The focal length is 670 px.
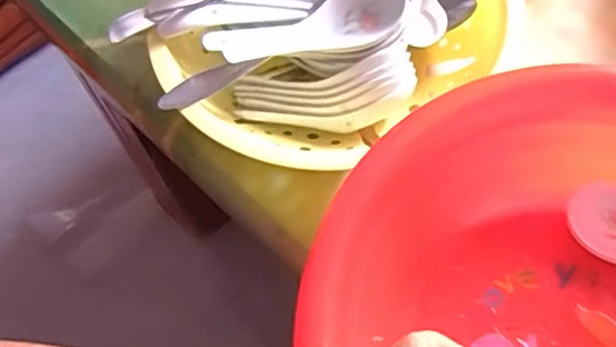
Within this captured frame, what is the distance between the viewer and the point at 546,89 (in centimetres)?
38.0

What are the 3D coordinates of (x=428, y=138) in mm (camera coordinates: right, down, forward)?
(70, -21, 377)

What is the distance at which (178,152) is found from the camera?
0.51m

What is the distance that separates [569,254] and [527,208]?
0.04 metres

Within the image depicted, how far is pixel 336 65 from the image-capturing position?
18.48 inches

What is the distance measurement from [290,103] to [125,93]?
0.14 meters

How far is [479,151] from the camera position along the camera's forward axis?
40.1cm

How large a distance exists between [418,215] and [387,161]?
1.95 inches

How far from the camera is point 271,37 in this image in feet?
1.48

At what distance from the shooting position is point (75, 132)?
110.7 cm

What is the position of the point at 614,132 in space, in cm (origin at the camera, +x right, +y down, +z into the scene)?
(18.7, -2.5, 39.3)

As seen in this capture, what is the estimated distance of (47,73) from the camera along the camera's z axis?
3.709 ft

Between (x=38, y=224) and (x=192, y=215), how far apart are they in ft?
0.80

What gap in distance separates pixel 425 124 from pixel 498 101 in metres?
0.05

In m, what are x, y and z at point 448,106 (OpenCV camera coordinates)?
(0.082, -0.039, 0.377)

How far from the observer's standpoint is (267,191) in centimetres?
47.0

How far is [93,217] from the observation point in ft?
3.35
